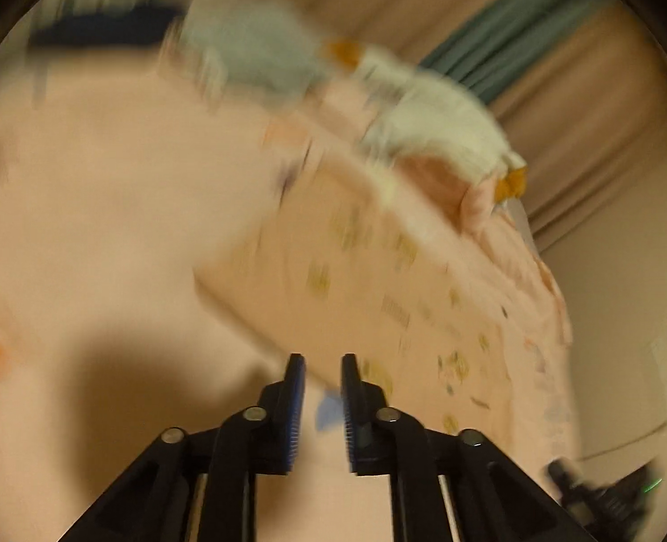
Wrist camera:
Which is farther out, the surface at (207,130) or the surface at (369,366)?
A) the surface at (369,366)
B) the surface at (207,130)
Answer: B) the surface at (207,130)
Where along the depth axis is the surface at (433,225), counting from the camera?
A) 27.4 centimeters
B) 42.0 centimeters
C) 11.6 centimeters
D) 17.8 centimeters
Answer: B) 42.0 centimeters
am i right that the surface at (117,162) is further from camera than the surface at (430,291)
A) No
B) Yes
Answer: A) No
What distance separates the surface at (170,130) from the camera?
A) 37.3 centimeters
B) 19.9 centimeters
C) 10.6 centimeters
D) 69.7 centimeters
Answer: B) 19.9 centimeters
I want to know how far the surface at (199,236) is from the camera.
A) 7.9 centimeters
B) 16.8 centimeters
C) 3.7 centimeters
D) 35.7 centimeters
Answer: B) 16.8 centimeters
